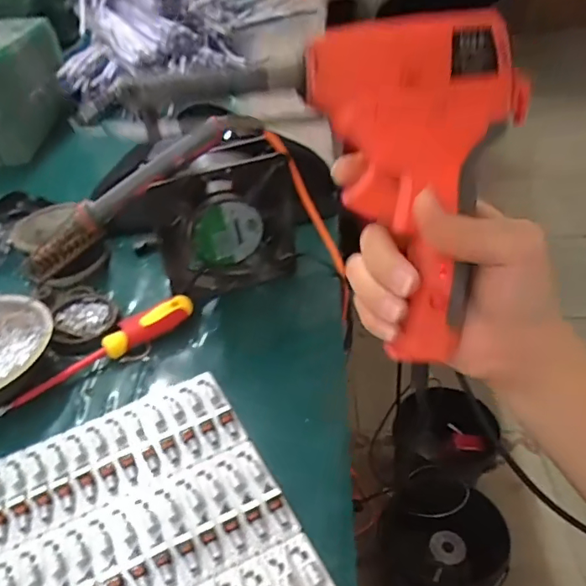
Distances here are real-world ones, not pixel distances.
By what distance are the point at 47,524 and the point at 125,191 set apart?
0.26 metres

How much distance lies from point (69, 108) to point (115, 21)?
0.886 feet

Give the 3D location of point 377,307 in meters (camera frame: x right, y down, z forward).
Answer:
(0.039, 0.009, 0.257)

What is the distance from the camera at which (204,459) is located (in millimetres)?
342

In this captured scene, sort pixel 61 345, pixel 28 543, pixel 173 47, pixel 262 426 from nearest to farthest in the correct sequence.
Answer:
pixel 28 543 < pixel 262 426 < pixel 61 345 < pixel 173 47

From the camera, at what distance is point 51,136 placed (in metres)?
0.92

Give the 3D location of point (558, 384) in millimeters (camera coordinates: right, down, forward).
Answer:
(148, 54, 308)

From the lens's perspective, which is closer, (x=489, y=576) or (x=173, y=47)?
(x=489, y=576)

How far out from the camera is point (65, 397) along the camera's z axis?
0.39 m

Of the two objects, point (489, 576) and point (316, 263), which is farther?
point (489, 576)

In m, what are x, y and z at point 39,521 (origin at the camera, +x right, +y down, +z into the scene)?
(-0.166, 0.149, 0.306)

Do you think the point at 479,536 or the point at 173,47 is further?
the point at 173,47

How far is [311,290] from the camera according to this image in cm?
48.0

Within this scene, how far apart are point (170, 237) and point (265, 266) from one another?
0.09 m

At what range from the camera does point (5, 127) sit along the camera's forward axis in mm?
748

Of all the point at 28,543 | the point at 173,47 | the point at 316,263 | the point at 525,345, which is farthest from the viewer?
the point at 173,47

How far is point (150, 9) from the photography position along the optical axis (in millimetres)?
1066

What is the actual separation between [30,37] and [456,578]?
1.14 meters

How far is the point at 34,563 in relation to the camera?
0.29m

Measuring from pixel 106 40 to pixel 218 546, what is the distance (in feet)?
3.55

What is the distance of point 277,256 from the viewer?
485 millimetres

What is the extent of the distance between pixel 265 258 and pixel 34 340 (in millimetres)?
217

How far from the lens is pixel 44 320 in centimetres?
42.3
